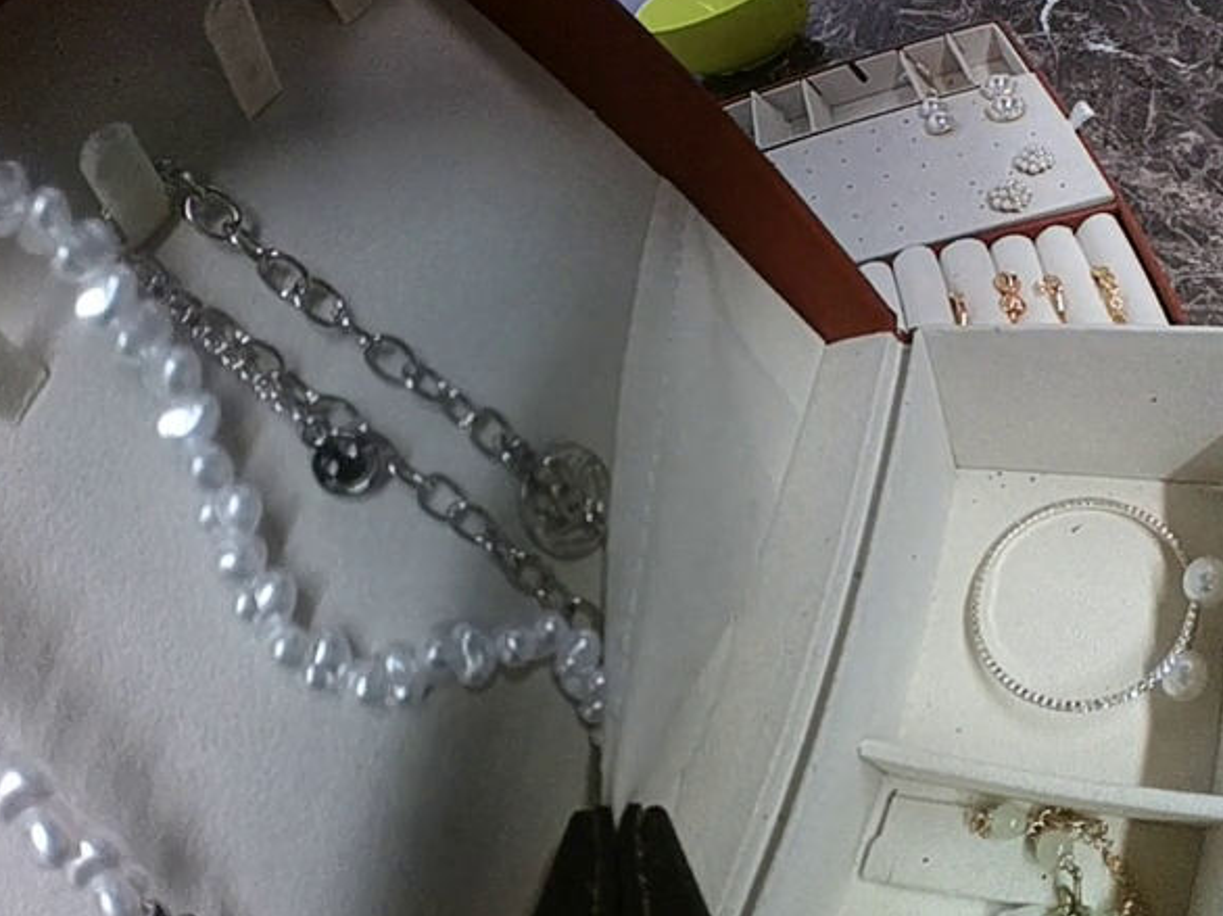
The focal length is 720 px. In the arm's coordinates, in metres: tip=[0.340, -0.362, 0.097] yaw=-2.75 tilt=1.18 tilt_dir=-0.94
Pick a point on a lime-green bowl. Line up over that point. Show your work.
Lime-green bowl: at (735, 11)
Where the gripper would land: (790, 876)
Error right in the picture ~ 0.063 m (as if seen from straight overhead; perspective puts the point's pixel left of the landing spot)
Error up in the picture ~ 0.376 m
Picture right, in the arm's axes = (cos(yaw), sin(yaw)) = (cos(-2.75), sin(-2.75)) = (-0.924, -0.382)
Picture up, in the arm's axes = (-sin(yaw), cos(yaw)) = (0.382, -0.924)
Move = error right * picture right + error up * picture up = 0.063 * (-0.924, -0.382) + 0.376 * (0.382, -0.924) = (0.085, -0.371) m
Target = tip + move = (0.340, -0.362) + (0.085, -0.371) = (0.425, -0.733) m
Length of the move = sqrt(0.085**2 + (-0.371)**2) = 0.381 m
Already lined up (within 0.02 m)? 0.381 >= 0.02, so no
